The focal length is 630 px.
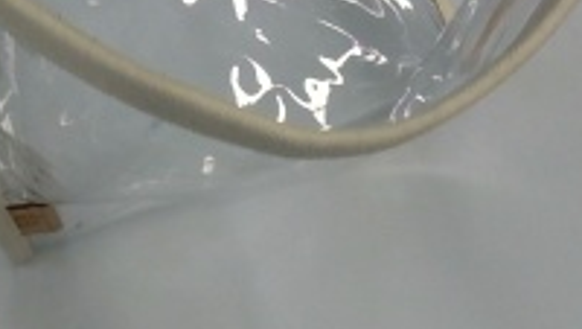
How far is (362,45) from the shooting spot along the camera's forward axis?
330 millimetres

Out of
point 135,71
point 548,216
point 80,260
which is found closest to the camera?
point 135,71

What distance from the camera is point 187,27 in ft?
1.073

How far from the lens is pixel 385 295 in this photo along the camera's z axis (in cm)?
30.0

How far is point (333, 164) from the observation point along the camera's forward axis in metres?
0.314

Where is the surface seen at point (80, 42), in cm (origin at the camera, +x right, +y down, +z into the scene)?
(-3.3, -1.9, 9.9)

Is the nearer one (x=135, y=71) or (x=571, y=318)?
(x=135, y=71)

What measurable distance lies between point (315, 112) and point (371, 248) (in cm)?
7.3

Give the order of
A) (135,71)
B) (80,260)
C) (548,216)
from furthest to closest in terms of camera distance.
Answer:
(548,216), (80,260), (135,71)

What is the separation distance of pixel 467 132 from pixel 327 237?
8.8 centimetres

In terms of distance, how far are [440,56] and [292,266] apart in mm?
130

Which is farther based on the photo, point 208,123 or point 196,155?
point 196,155

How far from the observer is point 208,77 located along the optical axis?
321 mm

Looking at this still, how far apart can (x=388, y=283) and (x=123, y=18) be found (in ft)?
0.613

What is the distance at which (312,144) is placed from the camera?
0.102m

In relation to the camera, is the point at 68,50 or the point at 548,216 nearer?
the point at 68,50

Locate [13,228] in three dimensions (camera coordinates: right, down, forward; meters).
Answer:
(-0.115, 0.026, 0.254)

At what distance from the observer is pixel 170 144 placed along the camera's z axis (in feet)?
1.020

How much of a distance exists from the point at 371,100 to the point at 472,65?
55 mm

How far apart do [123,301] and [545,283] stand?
0.202 metres

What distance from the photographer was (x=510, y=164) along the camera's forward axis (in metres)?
0.320

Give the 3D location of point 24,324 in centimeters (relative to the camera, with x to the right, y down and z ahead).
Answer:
(-12.5, 7.5, 28.3)

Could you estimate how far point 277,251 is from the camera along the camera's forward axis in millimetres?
301
